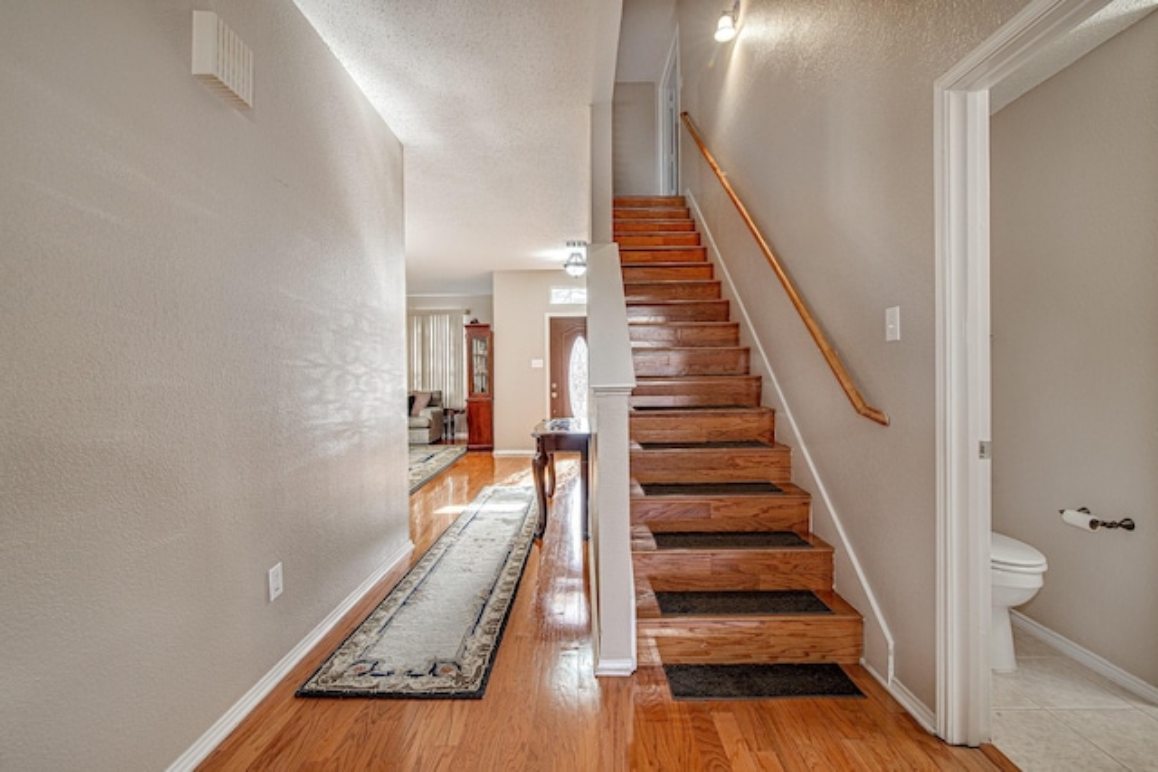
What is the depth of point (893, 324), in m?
1.868
